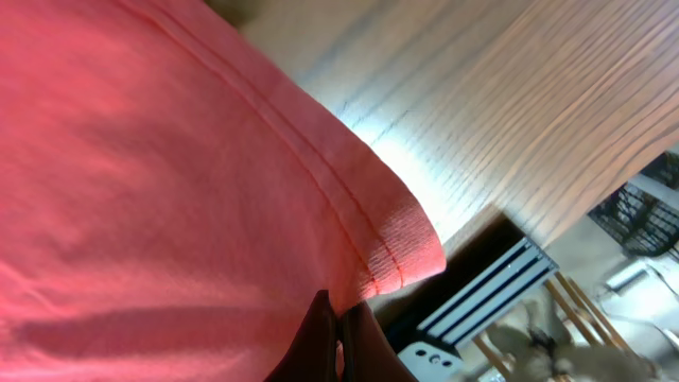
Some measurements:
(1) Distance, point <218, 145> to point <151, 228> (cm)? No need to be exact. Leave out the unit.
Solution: 6
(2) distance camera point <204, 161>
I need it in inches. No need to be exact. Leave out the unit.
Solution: 6
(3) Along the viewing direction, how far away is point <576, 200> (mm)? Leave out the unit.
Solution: 247
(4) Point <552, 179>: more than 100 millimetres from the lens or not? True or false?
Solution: true
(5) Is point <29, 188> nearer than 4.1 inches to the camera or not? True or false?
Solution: false
